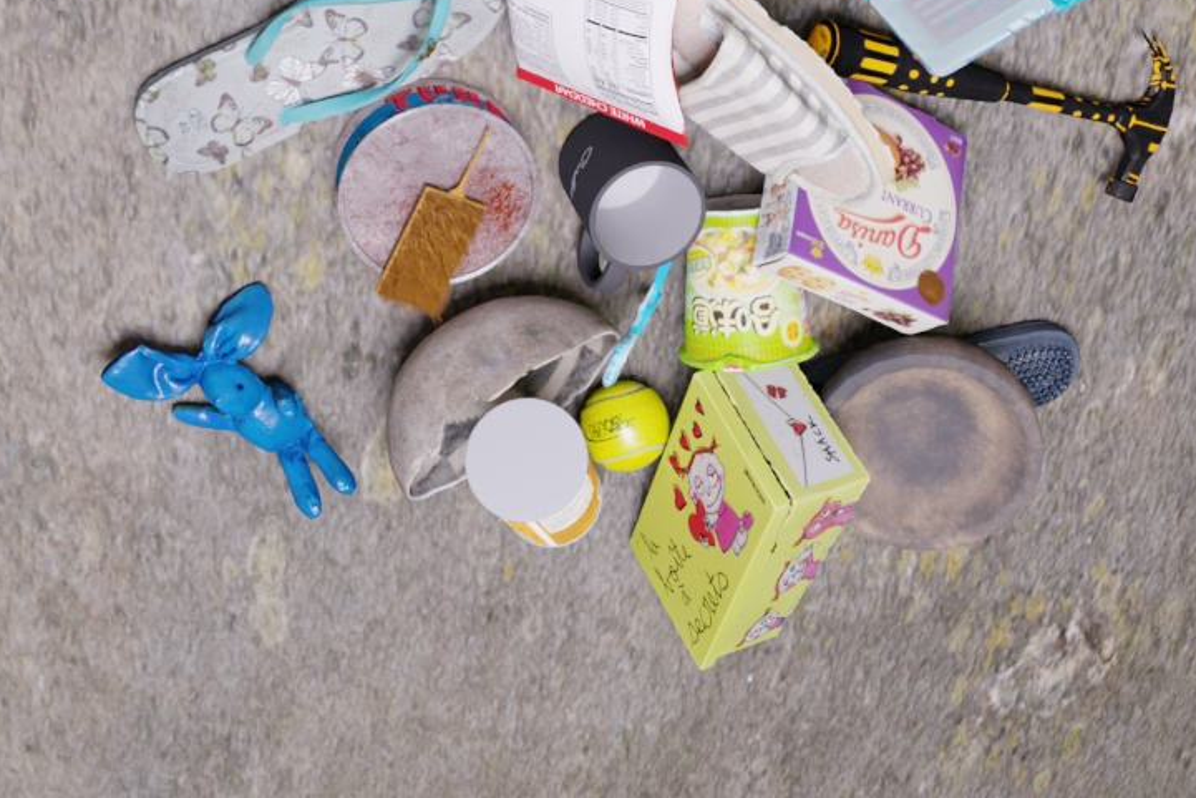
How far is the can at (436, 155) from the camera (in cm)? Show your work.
Edge pixels: (453, 81), (453, 284)
Actual size across the view ~ 13.2 cm
Size in pixels = 284 - 81 = 203 px
Focal length ~ 1520 px
Depth = focal length * actual size / size in pixels = 1520 * 13.2 / 203 = 98.8 cm
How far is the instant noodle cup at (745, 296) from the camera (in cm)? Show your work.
Edge pixels: (748, 196), (748, 369)
Actual size across the view ~ 12.1 cm
Size in pixels = 369 - 196 = 173 px
Depth = focal length * actual size / size in pixels = 1520 * 12.1 / 173 = 106.3 cm
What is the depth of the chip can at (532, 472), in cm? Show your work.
Edge pixels: (531, 397), (532, 544)
Actual size across the view ~ 9.9 cm
Size in pixels = sqrt((532 - 531)**2 + (544 - 397)**2) = 147 px
Depth = focal length * actual size / size in pixels = 1520 * 9.9 / 147 = 102.4 cm
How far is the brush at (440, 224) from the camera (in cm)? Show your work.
Edge pixels: (484, 127), (410, 306)
Actual size across the view ~ 12.3 cm
Size in pixels = sqrt((484 - 410)**2 + (306 - 127)**2) = 194 px
Depth = focal length * actual size / size in pixels = 1520 * 12.3 / 194 = 96.4 cm
